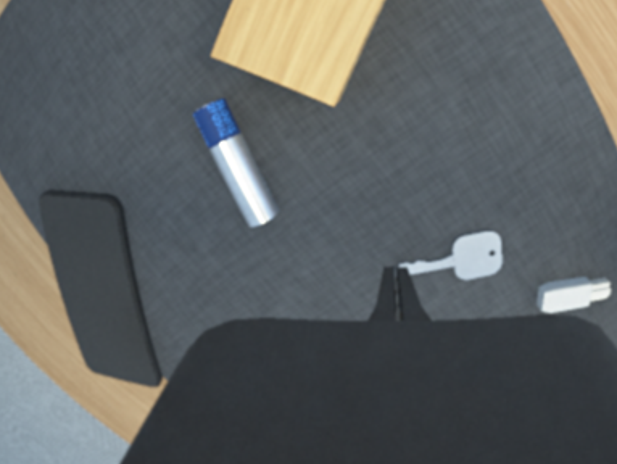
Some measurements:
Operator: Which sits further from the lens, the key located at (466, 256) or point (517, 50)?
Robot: key located at (466, 256)
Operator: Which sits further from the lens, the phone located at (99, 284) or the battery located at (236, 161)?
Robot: phone
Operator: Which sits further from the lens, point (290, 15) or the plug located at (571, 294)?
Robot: plug located at (571, 294)
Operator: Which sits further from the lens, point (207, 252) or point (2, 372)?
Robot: point (2, 372)
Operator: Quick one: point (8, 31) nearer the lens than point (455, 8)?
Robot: No
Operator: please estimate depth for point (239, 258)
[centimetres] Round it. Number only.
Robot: 24
